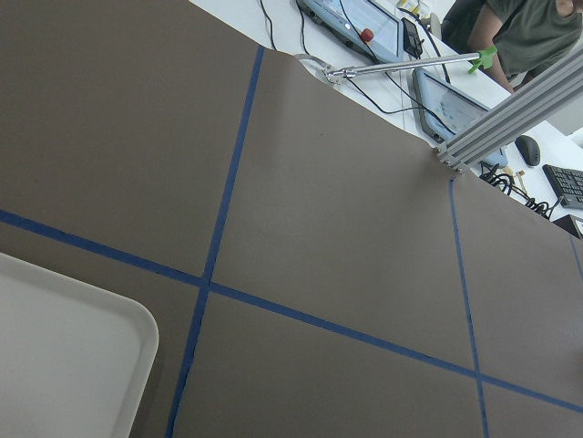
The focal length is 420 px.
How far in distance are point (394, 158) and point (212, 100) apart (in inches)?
12.64

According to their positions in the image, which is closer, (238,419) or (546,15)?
(238,419)

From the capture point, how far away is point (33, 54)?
427 mm

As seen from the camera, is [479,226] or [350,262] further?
[479,226]

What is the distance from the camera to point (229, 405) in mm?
377

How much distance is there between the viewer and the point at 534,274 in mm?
784

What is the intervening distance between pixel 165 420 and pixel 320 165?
37.2 cm

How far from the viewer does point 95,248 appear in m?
0.38

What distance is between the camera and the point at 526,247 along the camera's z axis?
81.4cm

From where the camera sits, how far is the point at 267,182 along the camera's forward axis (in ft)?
1.71

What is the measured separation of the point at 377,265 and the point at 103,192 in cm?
34.5

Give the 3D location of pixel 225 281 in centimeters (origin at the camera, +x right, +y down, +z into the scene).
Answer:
(-6.8, 6.1, 43.0)

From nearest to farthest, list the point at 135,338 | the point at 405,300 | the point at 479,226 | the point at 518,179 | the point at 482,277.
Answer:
the point at 135,338, the point at 405,300, the point at 482,277, the point at 479,226, the point at 518,179

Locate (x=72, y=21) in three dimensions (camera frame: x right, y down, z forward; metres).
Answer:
(-0.245, -0.223, 0.470)

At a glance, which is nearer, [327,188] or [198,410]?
[198,410]

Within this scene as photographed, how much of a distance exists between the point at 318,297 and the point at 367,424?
141 millimetres

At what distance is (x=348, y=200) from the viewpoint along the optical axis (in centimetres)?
59.1

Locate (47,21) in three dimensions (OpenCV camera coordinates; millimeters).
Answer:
(-263, -215, 453)

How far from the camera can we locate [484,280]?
26.92 inches

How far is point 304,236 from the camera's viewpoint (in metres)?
0.52

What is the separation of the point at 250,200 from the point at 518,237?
1.912 feet

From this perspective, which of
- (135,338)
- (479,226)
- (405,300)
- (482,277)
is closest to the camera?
(135,338)

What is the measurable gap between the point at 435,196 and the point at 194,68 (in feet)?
1.43
